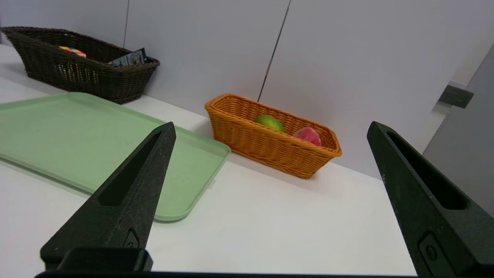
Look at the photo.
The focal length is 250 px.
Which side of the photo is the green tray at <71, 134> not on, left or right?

Right.

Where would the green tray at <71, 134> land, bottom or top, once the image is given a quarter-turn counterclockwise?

Bottom.

